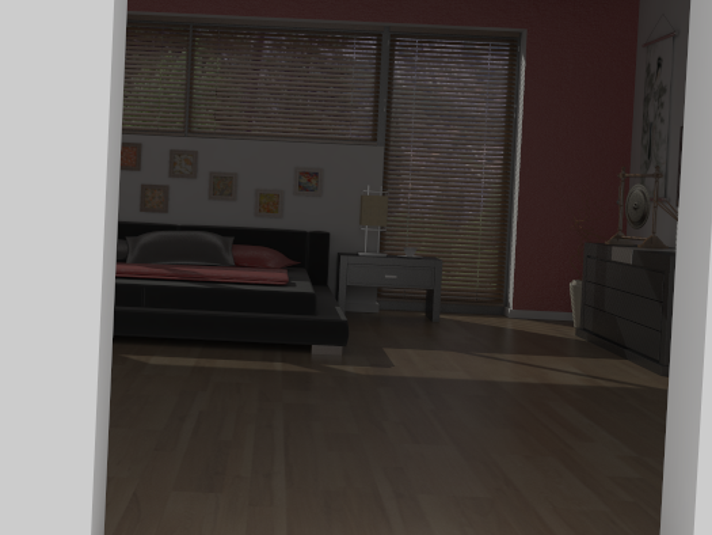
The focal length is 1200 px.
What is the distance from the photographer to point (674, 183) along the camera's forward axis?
7.93 m

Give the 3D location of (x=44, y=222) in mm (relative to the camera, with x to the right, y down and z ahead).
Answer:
(-620, -90, 2350)

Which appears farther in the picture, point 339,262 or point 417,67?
point 417,67

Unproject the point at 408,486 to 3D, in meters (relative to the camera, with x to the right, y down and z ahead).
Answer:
(0.15, 0.63, 3.52)

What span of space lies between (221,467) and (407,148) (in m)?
5.64

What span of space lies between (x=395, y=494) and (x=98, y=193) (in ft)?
4.78

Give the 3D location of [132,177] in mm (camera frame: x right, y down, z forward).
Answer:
(-1615, -651, 8575)

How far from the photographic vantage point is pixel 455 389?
5.40m

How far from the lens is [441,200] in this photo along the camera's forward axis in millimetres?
9003

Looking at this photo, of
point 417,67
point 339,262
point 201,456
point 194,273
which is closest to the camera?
point 201,456

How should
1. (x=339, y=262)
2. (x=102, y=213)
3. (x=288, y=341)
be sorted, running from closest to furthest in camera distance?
(x=102, y=213)
(x=288, y=341)
(x=339, y=262)

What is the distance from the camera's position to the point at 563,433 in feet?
14.7

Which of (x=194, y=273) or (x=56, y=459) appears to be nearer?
(x=56, y=459)

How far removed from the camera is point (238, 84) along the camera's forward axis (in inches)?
349

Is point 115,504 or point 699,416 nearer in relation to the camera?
point 699,416

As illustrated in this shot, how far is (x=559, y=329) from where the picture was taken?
829 centimetres

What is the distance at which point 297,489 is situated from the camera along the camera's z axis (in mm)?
3400

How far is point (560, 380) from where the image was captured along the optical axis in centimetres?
585

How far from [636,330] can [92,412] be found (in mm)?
4804

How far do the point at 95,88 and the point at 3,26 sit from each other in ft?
0.72

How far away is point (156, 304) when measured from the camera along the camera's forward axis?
6354mm

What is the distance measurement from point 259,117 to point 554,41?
2.22 m

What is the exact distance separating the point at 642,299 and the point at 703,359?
14.0 ft
